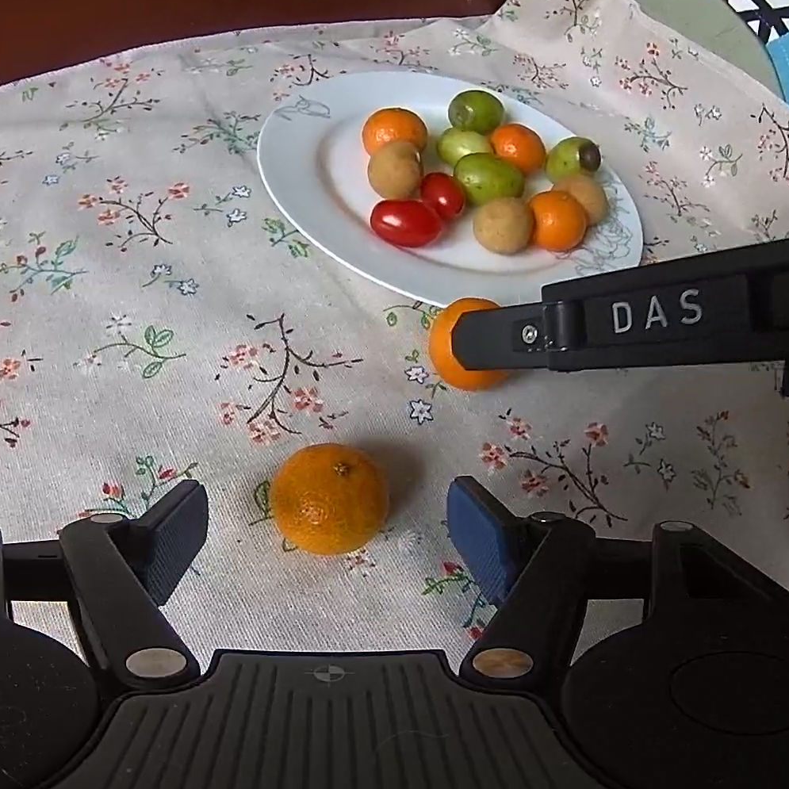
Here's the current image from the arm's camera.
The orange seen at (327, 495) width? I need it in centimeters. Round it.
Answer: 3
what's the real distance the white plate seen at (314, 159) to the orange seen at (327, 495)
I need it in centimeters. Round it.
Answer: 18
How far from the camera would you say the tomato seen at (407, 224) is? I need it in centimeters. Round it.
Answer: 25
